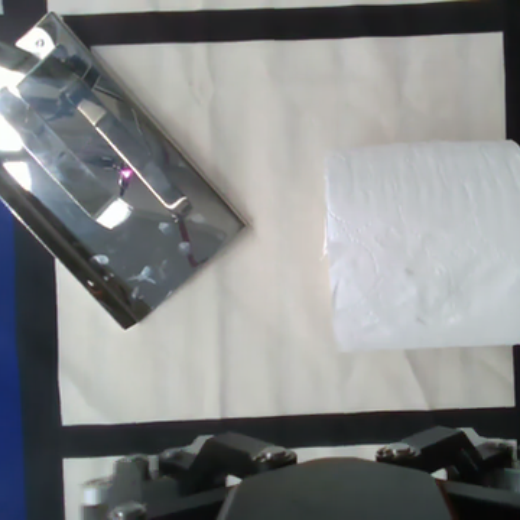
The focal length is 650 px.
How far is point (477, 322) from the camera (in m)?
0.337
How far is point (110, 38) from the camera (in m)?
0.426
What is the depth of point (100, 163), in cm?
42.0
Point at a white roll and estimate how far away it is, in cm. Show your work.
Pixel: (432, 247)
Opposite edges: (430, 143), (439, 346)
Size in the image = √((439 - 430)² + (346 - 143)²) = 203 px
Actual size ≈ 10.9 cm
Depth = focal length · actual size / size in the image = 650 · 10.9 / 203 = 34.9 cm
